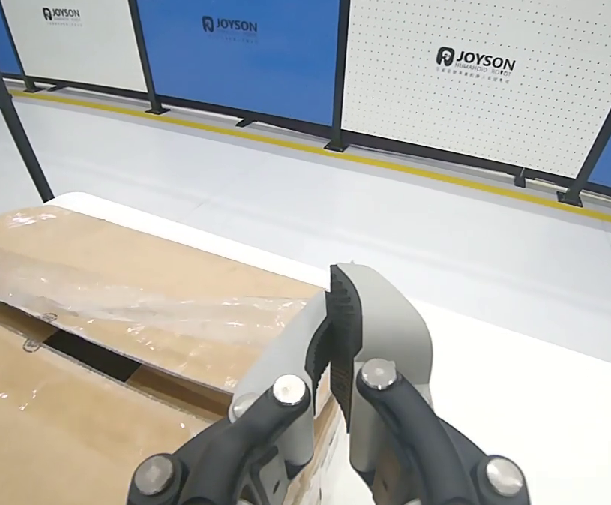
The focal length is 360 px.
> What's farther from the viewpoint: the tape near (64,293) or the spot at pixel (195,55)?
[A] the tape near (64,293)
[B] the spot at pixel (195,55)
B
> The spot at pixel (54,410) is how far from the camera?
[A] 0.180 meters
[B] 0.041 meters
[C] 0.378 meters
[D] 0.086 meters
A
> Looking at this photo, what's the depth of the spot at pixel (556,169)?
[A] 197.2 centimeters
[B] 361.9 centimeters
A
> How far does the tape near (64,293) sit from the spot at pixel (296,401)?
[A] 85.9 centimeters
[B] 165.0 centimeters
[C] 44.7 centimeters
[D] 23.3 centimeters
D
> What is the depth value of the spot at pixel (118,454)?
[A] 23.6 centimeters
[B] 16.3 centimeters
B
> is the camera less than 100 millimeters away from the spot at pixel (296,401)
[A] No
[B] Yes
B
